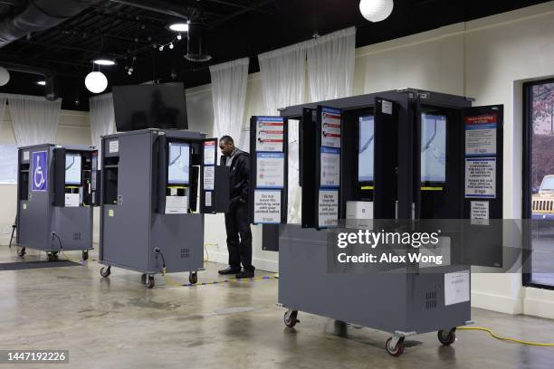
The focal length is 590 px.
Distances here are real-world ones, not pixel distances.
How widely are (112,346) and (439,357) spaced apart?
231 centimetres

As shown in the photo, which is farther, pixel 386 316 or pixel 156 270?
pixel 156 270

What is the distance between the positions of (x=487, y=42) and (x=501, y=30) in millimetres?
182

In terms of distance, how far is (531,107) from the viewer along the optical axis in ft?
18.7

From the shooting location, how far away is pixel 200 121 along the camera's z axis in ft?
32.7

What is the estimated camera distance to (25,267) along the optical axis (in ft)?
27.6

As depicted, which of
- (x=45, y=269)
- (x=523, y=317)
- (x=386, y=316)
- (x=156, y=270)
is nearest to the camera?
(x=386, y=316)

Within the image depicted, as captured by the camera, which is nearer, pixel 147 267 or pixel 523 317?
pixel 523 317

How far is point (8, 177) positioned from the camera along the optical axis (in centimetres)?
1231

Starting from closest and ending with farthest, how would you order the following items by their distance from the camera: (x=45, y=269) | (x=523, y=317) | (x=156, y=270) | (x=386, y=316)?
1. (x=386, y=316)
2. (x=523, y=317)
3. (x=156, y=270)
4. (x=45, y=269)

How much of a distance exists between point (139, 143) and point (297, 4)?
2.71m

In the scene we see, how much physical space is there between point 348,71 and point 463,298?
3.47 m

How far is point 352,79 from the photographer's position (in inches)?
276

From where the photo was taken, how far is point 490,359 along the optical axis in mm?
4008

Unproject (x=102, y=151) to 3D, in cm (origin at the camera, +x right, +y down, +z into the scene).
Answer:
(-221, -42, 743)

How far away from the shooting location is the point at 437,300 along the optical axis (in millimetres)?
4191

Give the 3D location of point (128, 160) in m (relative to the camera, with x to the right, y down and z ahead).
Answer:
(-1.78, -0.29, 6.98)

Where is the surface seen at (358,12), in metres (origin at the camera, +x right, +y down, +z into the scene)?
(0.95, -2.03, 6.88)

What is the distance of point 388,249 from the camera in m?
4.13

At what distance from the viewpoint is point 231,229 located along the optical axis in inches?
305

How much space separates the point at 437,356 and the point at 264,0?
5.25 meters

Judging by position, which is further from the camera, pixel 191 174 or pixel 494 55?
pixel 191 174

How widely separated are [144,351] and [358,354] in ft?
4.92
